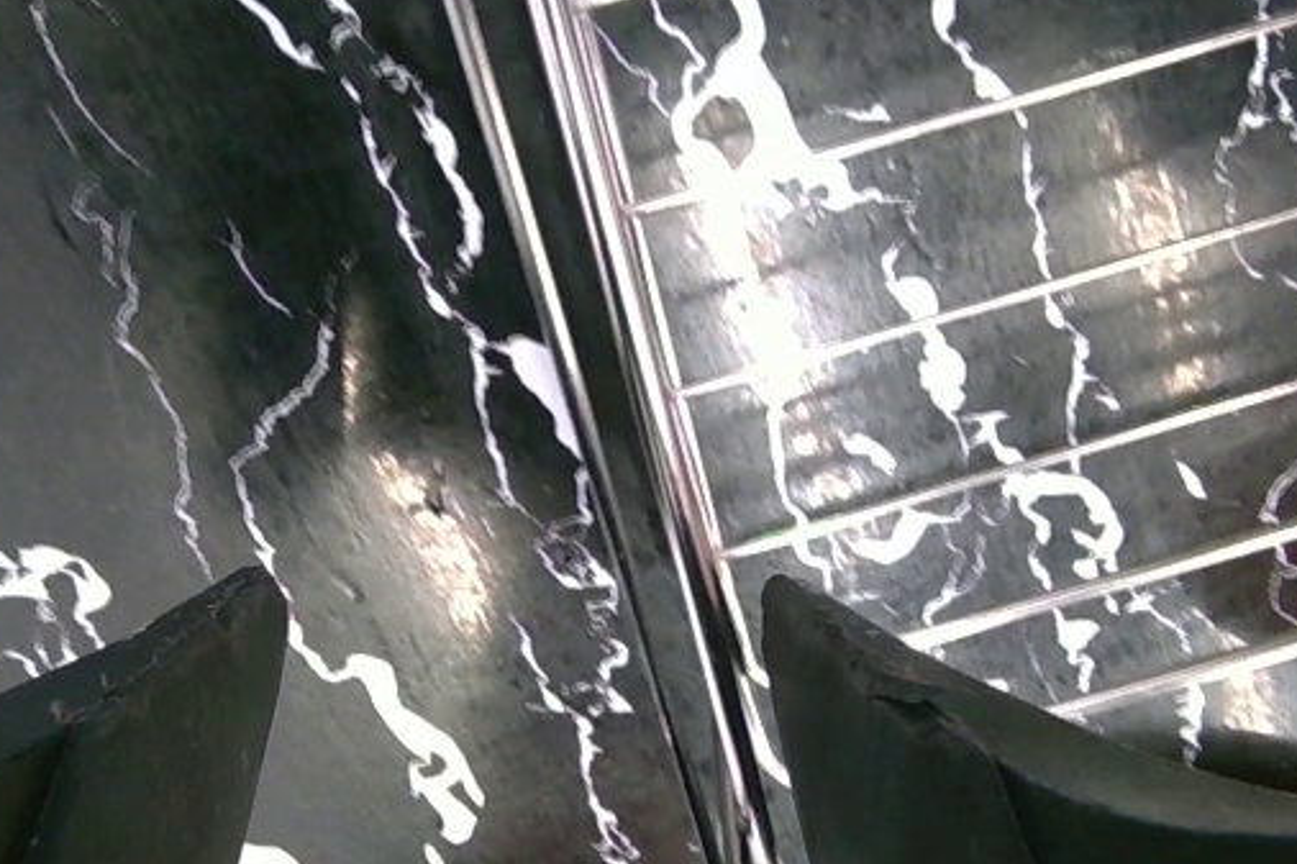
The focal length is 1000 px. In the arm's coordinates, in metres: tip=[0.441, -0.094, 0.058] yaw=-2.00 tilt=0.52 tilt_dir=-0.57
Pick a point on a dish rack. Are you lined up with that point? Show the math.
Dish rack: pixel (562, 1)
Spot straight below the gripper: (509, 485)
Gap right in the picture ≈ 0.007 m
Gap up in the picture ≈ 0.085 m
Picture right, in the arm's axes = (cos(yaw), sin(yaw)) = (cos(-2.00), sin(-2.00)) = (-0.416, -0.909)
Picture up, in the arm's axes = (-sin(yaw), cos(yaw)) = (0.909, -0.416)
Move = gap right × picture right + gap up × picture up = 0.007 × (-0.416, -0.909) + 0.085 × (0.909, -0.416) = (0.074, -0.042) m
New position = tip + move = (0.441, -0.094) + (0.074, -0.042) = (0.515, -0.136) m
Length of the move = √(0.074² + (-0.042)²) = 0.085 m
Lined up (within 0.02 m)? 0.085 ≥ 0.02, so no
